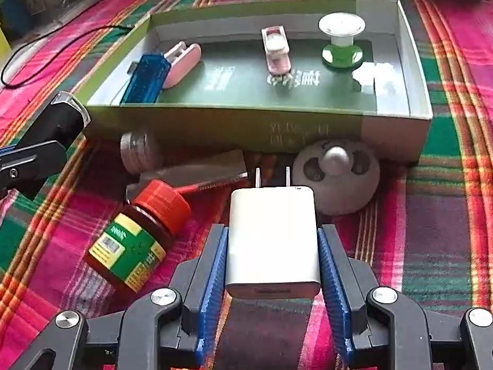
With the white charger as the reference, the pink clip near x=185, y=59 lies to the left in the picture.
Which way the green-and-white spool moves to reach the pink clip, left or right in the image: left.
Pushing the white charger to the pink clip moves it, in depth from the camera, farther
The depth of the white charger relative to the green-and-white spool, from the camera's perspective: closer.
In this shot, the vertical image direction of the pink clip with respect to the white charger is up.
